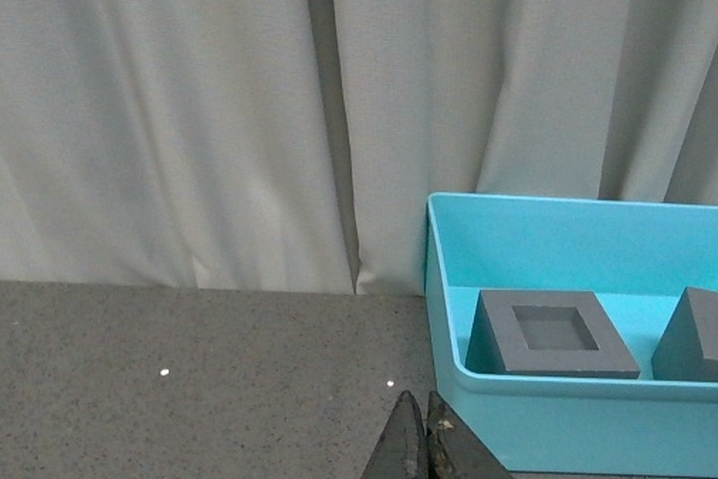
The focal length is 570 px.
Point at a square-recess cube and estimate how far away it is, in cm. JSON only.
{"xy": [525, 331], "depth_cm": 40.3}
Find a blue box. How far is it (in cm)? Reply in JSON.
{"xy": [468, 242], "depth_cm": 53.9}
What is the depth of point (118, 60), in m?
0.448
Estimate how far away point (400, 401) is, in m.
0.094
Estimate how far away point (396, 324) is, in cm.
52.7
